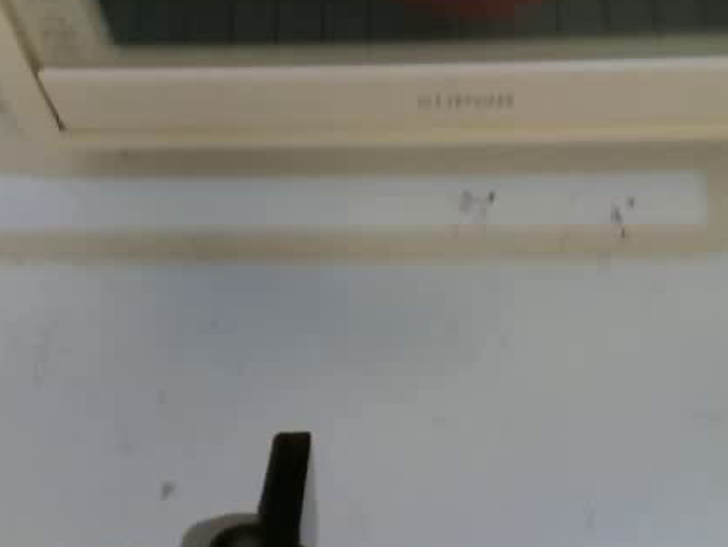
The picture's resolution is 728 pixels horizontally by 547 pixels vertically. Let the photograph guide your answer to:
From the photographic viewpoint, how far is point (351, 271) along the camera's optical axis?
513 millimetres

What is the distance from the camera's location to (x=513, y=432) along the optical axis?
469 millimetres

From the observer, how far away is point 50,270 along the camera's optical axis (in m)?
0.520

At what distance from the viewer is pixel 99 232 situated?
530mm

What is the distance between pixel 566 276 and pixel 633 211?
0.052 m

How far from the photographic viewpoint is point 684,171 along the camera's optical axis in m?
0.535

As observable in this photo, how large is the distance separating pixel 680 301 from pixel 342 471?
18.0 centimetres

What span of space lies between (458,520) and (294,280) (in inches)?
5.58

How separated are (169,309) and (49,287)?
6.3 cm

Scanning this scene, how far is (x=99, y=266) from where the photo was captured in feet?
1.706

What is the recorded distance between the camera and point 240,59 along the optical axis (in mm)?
477

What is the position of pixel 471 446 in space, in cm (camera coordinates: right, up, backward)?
(4.8, -7.7, -46.6)

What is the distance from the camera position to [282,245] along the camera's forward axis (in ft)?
1.714

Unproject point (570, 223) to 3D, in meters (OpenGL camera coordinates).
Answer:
(0.103, 0.025, -0.523)

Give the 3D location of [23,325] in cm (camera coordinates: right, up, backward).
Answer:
(-16.5, -2.5, -50.5)

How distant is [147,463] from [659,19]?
0.981 feet

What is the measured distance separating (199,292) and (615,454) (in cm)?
21.0

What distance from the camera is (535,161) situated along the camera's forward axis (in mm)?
542
